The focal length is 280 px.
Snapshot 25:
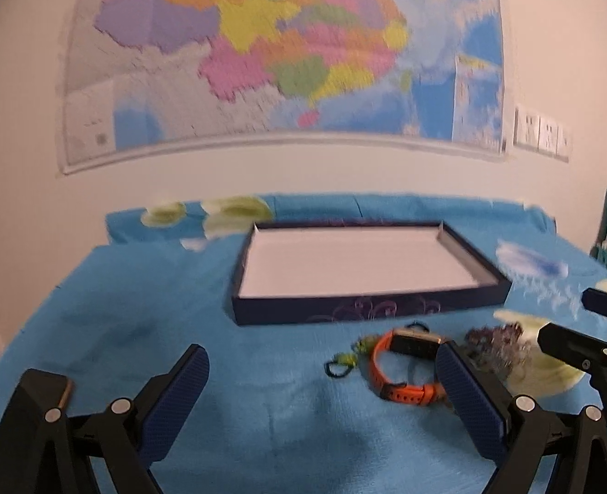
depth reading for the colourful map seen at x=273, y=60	39 cm
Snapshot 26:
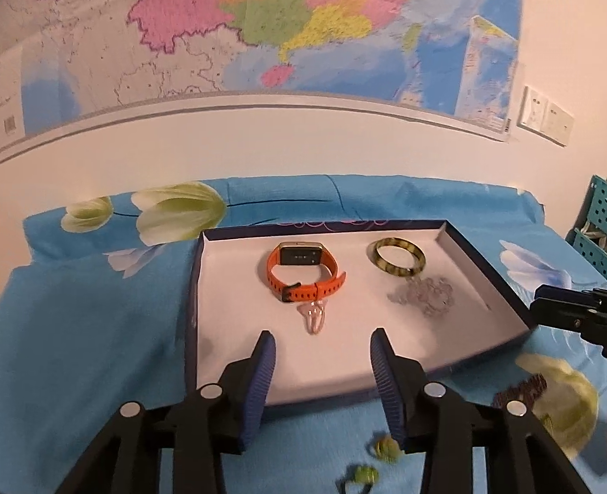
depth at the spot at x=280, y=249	27 cm
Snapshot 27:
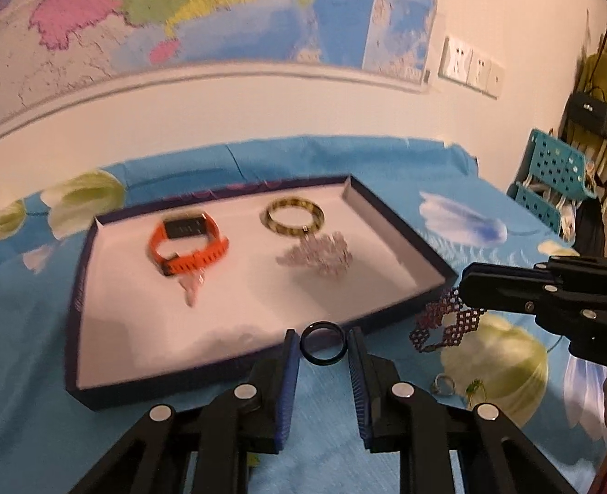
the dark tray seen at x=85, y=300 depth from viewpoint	17 cm
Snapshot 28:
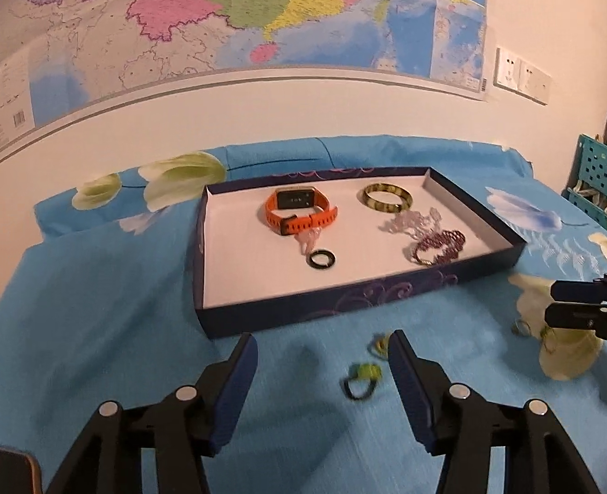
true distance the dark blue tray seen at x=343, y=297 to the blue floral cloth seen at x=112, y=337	17 cm
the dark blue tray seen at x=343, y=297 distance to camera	18 cm
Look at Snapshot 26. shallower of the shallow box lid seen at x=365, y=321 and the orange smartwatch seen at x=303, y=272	the shallow box lid
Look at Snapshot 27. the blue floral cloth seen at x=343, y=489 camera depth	11 cm
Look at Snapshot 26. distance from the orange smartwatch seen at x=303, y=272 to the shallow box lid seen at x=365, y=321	8 cm
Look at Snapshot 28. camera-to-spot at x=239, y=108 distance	35 cm
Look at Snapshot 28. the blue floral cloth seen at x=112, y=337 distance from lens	17 cm
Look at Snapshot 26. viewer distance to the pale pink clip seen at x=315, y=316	23 cm
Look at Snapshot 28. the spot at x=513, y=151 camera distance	51 cm
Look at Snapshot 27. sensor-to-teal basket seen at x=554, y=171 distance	64 cm
